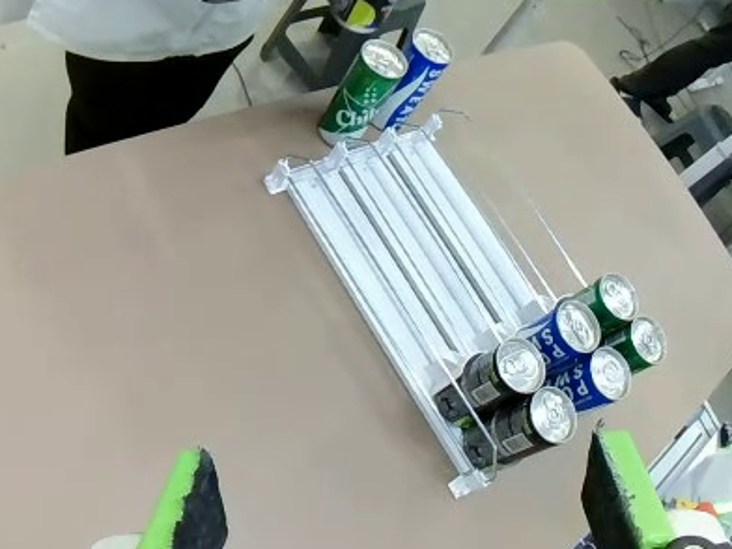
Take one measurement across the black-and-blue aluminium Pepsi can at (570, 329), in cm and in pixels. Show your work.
Actual size ≈ 6.1 cm
Edges: (540, 351), (592, 314)
Size in the image = √((592 − 540)² + (351 − 314)²) = 64 px
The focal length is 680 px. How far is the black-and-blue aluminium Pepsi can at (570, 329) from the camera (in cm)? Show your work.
Depth = focal length × actual size / size in the image = 680 × 6.1 / 64 = 64.8 cm
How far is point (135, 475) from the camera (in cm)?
52.3
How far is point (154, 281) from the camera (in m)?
0.604
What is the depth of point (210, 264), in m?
0.636
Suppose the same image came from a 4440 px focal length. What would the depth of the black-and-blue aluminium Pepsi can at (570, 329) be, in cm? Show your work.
Depth = focal length × actual size / size in the image = 4440 × 6.1 / 64 = 423.2 cm
